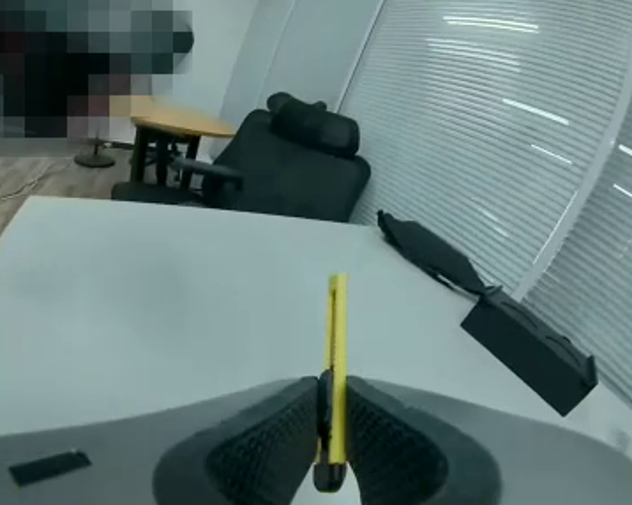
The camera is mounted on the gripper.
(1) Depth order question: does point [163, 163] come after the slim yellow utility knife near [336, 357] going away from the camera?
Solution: Yes
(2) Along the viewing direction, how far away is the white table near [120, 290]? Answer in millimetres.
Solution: 251 mm
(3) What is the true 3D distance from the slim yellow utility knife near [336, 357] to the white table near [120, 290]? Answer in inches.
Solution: 10 in
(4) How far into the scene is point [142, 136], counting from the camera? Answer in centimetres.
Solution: 130 cm
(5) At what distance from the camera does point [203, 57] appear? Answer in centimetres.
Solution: 239 cm
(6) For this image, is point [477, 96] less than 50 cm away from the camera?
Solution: No
